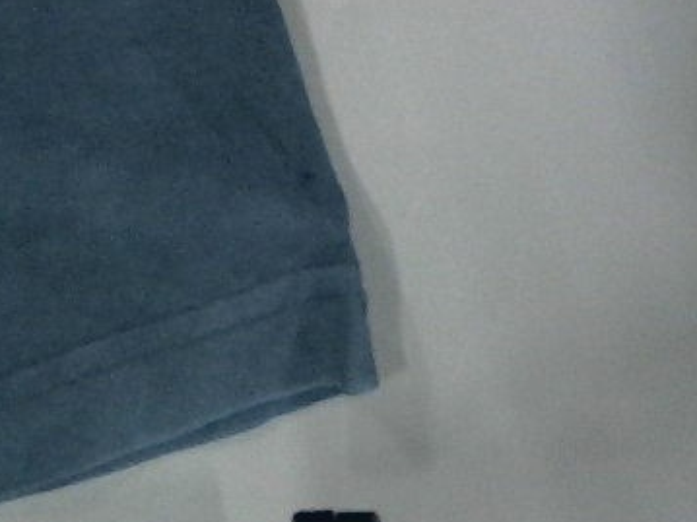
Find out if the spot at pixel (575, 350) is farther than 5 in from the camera Yep
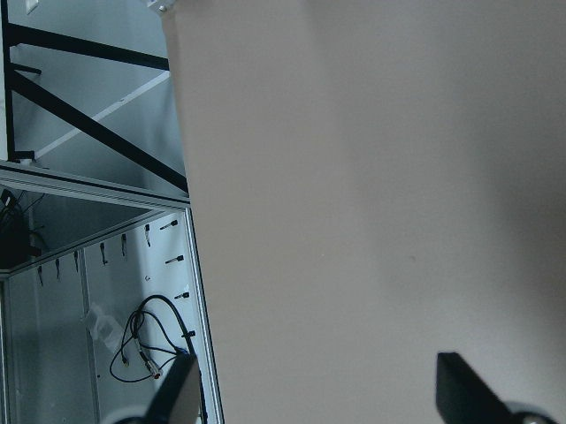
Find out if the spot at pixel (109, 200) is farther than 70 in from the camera Nope
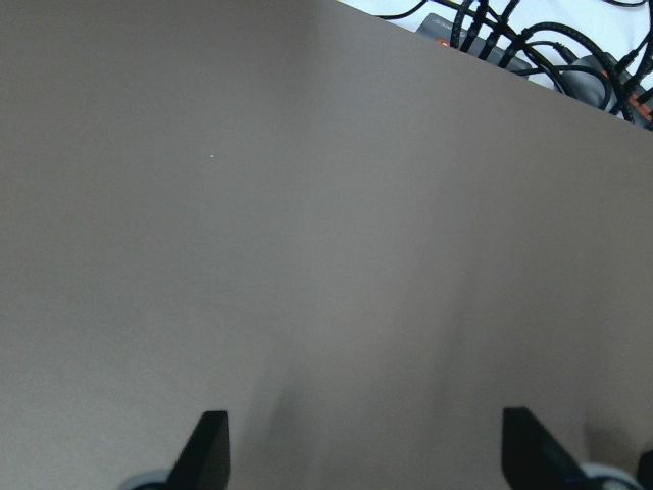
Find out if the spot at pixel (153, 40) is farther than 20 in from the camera Nope
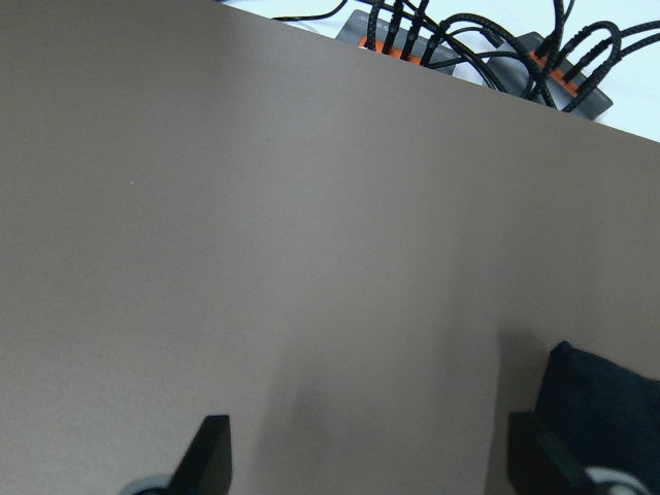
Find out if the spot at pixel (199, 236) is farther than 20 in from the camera Nope
